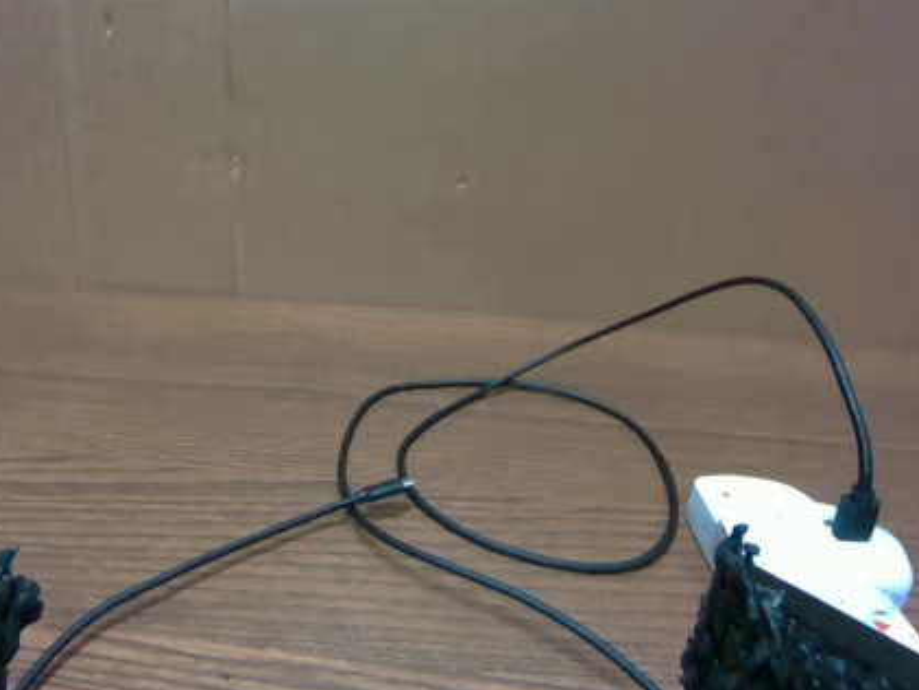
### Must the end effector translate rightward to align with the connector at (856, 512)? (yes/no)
Yes

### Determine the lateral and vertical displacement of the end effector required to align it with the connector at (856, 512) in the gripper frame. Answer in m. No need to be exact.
0.20 metres to the right, 0.11 metres down

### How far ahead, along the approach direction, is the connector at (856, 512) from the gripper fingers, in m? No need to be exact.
Approx. 0.16 metres

